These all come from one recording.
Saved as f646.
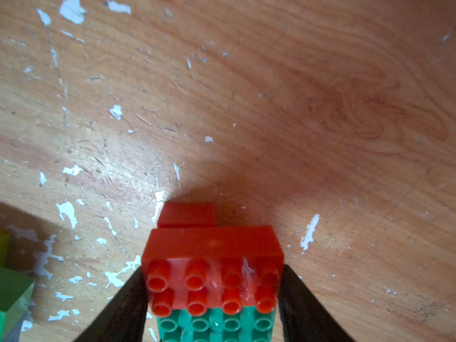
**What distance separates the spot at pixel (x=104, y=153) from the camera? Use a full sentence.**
The spot at pixel (x=104, y=153) has a depth from the camera of 0.104 meters.

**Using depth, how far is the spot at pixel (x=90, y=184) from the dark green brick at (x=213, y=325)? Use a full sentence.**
The straight-line distance between the spot at pixel (x=90, y=184) and the dark green brick at (x=213, y=325) is 0.099 meters.

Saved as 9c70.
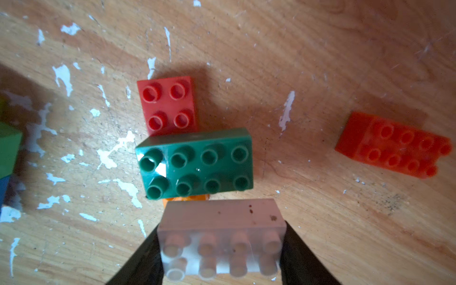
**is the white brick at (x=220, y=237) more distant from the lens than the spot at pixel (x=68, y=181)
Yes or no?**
no

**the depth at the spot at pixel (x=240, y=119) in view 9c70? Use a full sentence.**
The spot at pixel (x=240, y=119) in view 9c70 lies at roughly 0.124 meters from the camera.

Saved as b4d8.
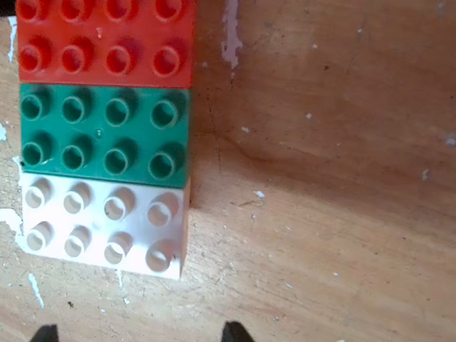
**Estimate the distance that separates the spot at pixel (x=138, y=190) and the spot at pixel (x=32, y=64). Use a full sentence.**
From the spot at pixel (x=138, y=190) to the spot at pixel (x=32, y=64) it is 0.057 meters.

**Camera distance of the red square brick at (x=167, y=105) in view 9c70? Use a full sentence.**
The red square brick at (x=167, y=105) in view 9c70 appears at a camera distance of 0.099 meters.

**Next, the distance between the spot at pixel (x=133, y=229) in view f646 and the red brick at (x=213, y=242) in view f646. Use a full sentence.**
In the real scene, the spot at pixel (x=133, y=229) in view f646 and the red brick at (x=213, y=242) in view f646 are separated by 0.068 meters, point to point.

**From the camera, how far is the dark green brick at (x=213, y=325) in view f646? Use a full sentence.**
From where the picture was taken, the dark green brick at (x=213, y=325) in view f646 is about 0.093 meters away.

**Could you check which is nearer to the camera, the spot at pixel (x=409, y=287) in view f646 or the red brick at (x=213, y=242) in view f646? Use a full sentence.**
Between the spot at pixel (x=409, y=287) in view f646 and the red brick at (x=213, y=242) in view f646, the one more in the foreground is the red brick at (x=213, y=242) in view f646.

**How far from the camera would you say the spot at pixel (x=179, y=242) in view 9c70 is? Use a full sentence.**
Relative to the camera, the spot at pixel (x=179, y=242) in view 9c70 sits at a depth of 0.077 meters.

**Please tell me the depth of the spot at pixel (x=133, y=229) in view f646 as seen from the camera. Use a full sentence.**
The range from the camera to the spot at pixel (x=133, y=229) in view f646 is 0.124 meters.

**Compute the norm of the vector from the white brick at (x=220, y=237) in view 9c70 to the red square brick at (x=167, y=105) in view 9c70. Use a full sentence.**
The 3D distance between the white brick at (x=220, y=237) in view 9c70 and the red square brick at (x=167, y=105) in view 9c70 comes to 0.075 meters.

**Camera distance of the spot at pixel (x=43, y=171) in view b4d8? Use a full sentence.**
The camera sees the spot at pixel (x=43, y=171) in view b4d8 at a depth of 0.117 meters.

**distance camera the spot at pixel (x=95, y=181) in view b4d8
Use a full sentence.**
Looking through the camera, the spot at pixel (x=95, y=181) in view b4d8 is about 0.119 meters away.

